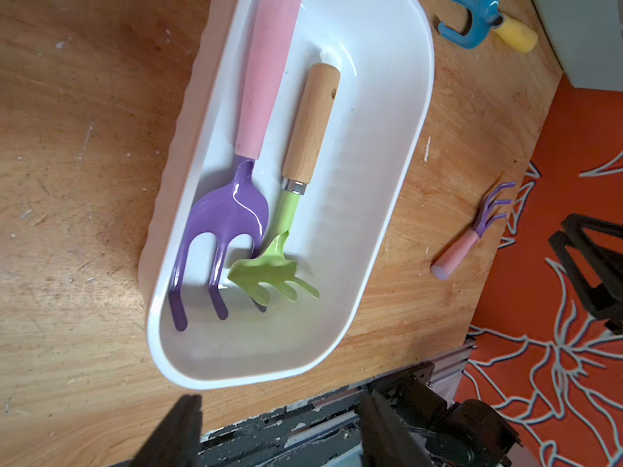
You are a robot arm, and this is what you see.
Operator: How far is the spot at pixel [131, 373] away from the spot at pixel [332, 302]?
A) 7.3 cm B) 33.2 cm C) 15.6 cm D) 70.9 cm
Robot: C) 15.6 cm
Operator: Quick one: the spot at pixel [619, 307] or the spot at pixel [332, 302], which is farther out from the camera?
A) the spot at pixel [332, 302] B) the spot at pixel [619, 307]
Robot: B) the spot at pixel [619, 307]
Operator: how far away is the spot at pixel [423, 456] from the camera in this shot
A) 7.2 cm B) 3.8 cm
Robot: A) 7.2 cm
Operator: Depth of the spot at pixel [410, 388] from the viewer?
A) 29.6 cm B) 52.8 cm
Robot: B) 52.8 cm
